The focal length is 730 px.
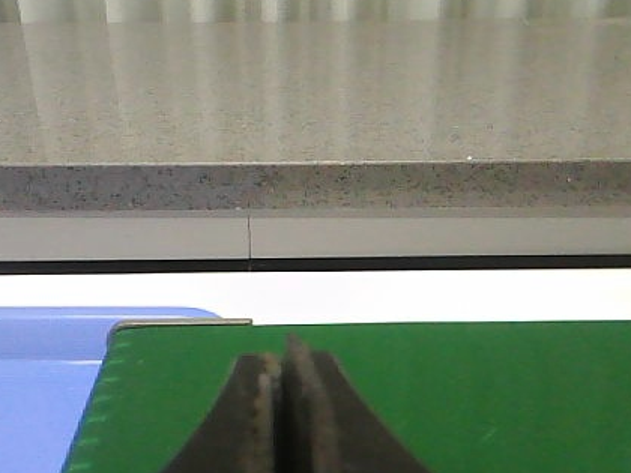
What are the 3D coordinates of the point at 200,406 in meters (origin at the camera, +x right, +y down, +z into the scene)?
(-0.053, 0.079, 0.340)

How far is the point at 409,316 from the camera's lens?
1.742ft

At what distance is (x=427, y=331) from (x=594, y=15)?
821 millimetres

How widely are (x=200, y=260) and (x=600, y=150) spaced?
1.048ft

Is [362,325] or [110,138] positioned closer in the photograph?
[362,325]

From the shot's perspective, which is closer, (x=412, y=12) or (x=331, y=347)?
(x=331, y=347)

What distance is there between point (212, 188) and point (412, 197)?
0.153 metres

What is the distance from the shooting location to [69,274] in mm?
589

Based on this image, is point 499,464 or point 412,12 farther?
point 412,12

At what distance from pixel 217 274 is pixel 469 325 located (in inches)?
9.73

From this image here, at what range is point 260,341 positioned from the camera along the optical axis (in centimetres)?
38.3

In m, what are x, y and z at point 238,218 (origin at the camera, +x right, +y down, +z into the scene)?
(-0.061, -0.014, 0.575)

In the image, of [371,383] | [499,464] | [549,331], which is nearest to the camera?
[499,464]

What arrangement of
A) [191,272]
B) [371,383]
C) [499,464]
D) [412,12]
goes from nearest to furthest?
[499,464] < [371,383] < [191,272] < [412,12]

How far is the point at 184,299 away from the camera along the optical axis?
1.811 feet

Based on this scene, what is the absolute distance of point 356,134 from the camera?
0.607 metres

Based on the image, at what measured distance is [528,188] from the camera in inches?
22.26

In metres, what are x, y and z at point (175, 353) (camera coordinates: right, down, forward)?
(-0.072, 0.060, 0.373)

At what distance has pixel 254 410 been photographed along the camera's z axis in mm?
97

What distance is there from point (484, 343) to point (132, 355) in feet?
0.592

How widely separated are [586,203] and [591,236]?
0.105ft

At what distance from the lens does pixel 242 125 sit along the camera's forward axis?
0.628 metres

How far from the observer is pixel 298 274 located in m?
0.587
